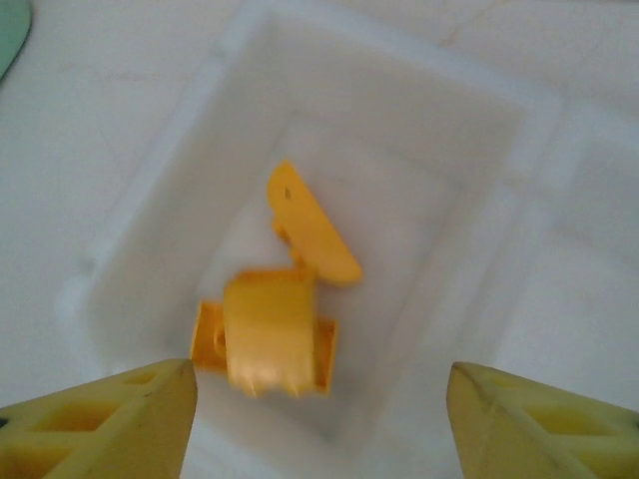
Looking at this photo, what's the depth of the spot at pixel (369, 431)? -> Close to 4.6 inches.
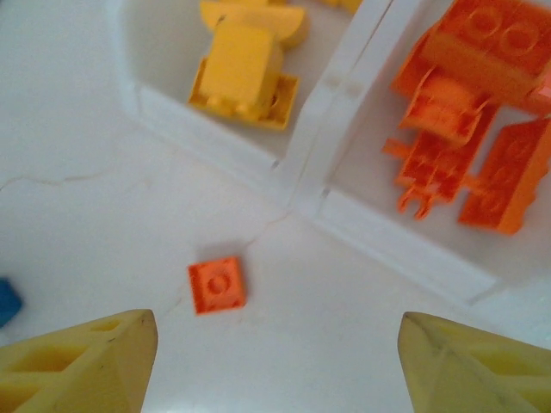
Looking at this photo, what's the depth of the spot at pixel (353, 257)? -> Close to 8.3 inches.
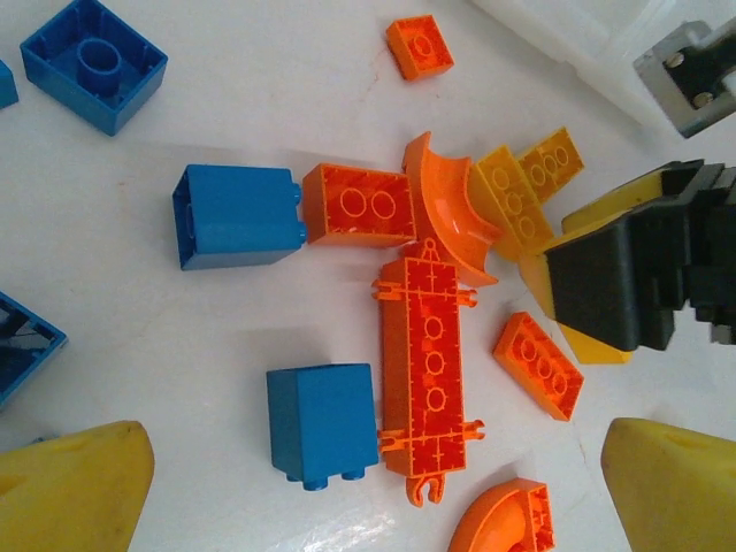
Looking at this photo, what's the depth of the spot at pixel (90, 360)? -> Close to 6.1 inches.
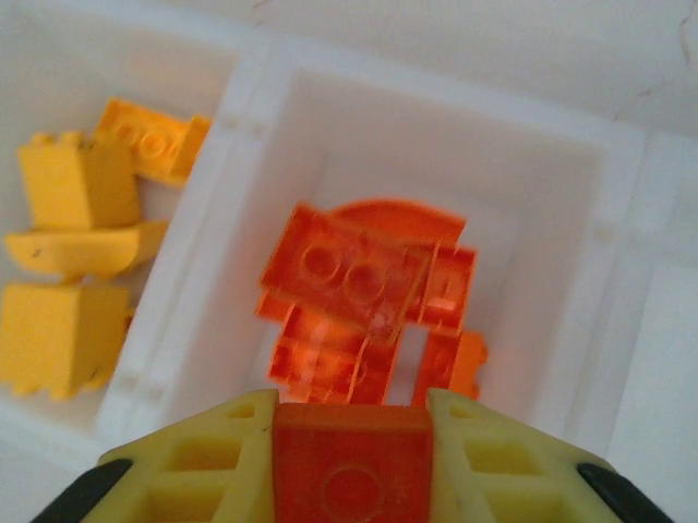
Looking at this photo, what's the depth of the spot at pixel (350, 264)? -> Close to 5.5 inches.
